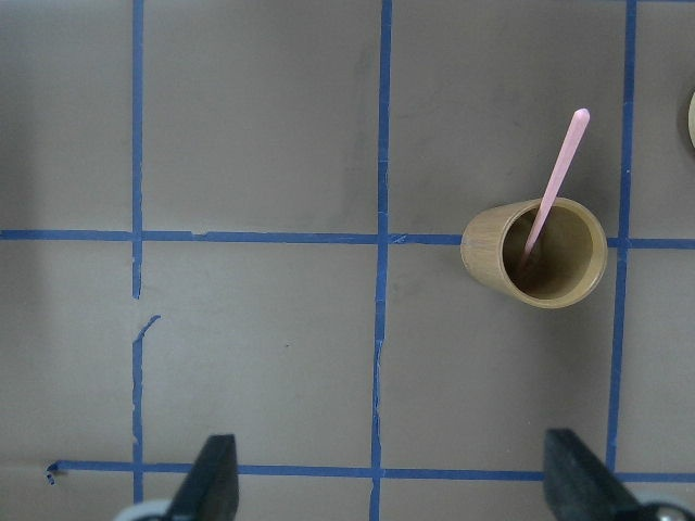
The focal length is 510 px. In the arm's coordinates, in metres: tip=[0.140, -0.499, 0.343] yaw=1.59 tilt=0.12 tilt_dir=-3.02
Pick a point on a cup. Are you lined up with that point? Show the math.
Cup: pixel (566, 265)
Where the gripper would land: (367, 319)
Gap right in the image ≈ 0.167 m
Gap up in the image ≈ 0.051 m
Image right, in the arm's axes = (cos(yaw), sin(yaw)) = (cos(1.59), sin(1.59)) = (-0.019, 1.000)
Image up, in the arm's axes = (-sin(yaw), cos(yaw)) = (-1.000, -0.019)
Move = gap right × image right + gap up × image up = 0.167 × (-0.019, 1.000) + 0.051 × (-1.000, -0.019) = (-0.054, 0.166) m
New position = tip + move = (0.140, -0.499) + (-0.054, 0.166) = (0.086, -0.333) m
Length of the move = √((-0.054)² + 0.166²) = 0.175 m
Lined up (within 0.02 m)? 0.175 ≥ 0.02, so no
